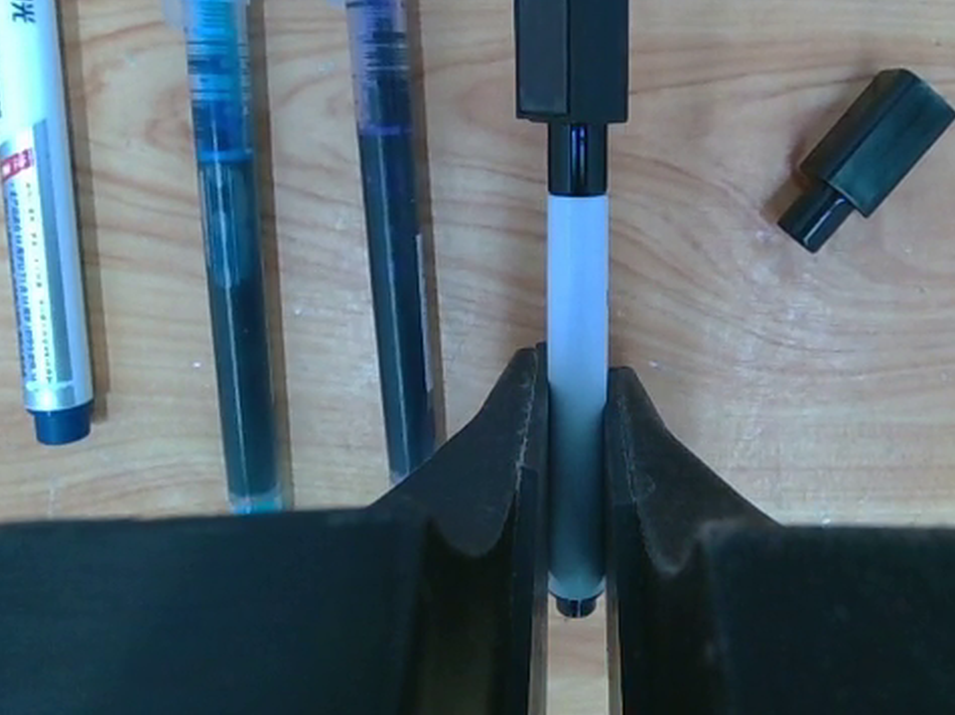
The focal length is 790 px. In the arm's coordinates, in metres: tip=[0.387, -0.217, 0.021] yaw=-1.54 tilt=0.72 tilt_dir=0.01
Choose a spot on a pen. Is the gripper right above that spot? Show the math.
Pen: pixel (33, 170)
Spot straight below the gripper: (580, 377)
Gap right in the image ≈ -0.095 m
Gap up in the image ≈ 0.037 m
Image right, in the arm's axes = (cos(yaw), sin(yaw)) = (cos(-1.54), sin(-1.54)) = (0.031, -1.000)
Image up, in the arm's axes = (-sin(yaw), cos(yaw)) = (1.000, 0.031)
Move = gap right × image right + gap up × image up = -0.095 × (0.031, -1.000) + 0.037 × (1.000, 0.031) = (0.034, 0.096) m
New position = tip + move = (0.387, -0.217) + (0.034, 0.096) = (0.421, -0.121) m
Length of the move = √(0.034² + 0.096²) = 0.102 m
Lined up (within 0.02 m)? 0.102 ≥ 0.02, so no
